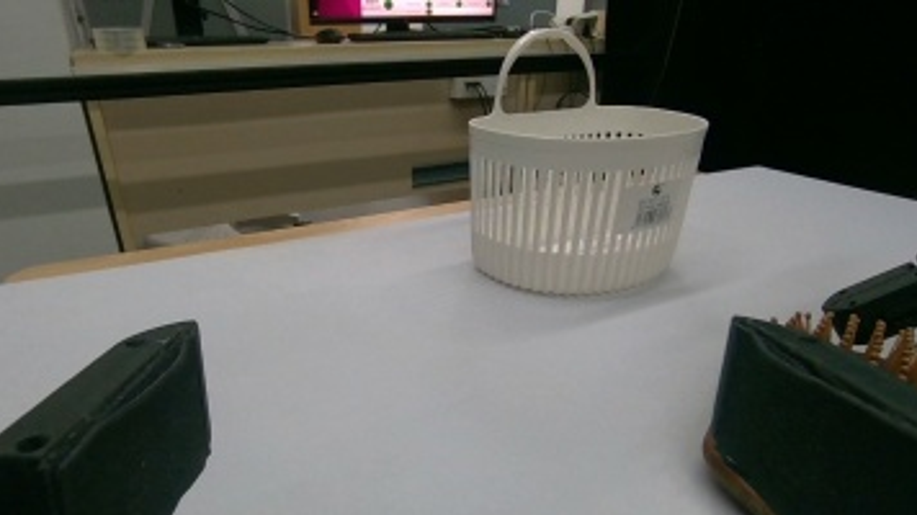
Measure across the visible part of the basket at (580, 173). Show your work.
Actual size ≈ 14.1 cm
Opposite edges: (468, 139), (685, 196)
Size in the image = √((685 − 468)² + (196 − 139)²) = 224 px
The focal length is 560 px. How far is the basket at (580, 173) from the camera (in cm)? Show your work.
Depth = focal length × actual size / size in the image = 560 × 14.1 / 224 = 35.2 cm
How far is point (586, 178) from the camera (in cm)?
32.2
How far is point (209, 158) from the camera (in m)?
1.384
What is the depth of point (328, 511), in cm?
20.7
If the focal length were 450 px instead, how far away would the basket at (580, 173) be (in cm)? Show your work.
Depth = focal length × actual size / size in the image = 450 × 14.1 / 224 = 28.3 cm
